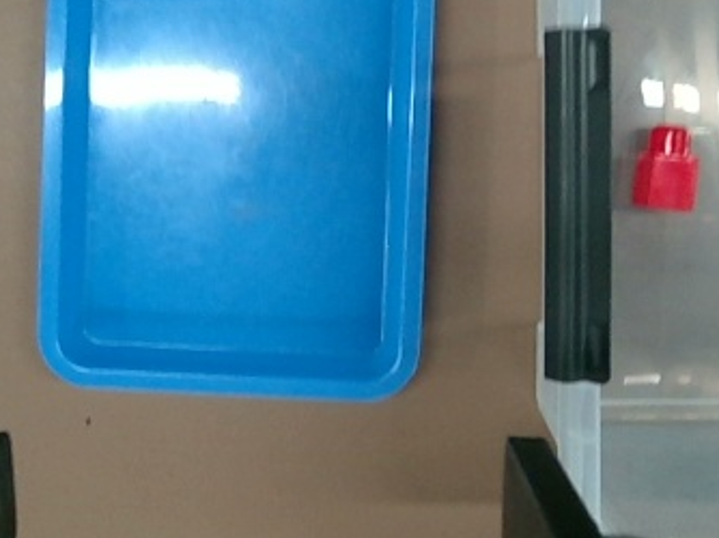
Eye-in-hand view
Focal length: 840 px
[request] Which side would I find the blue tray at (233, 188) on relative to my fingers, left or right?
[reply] left
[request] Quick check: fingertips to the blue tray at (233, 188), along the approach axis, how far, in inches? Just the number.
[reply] 17.1
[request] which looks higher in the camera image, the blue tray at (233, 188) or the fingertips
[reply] the blue tray at (233, 188)
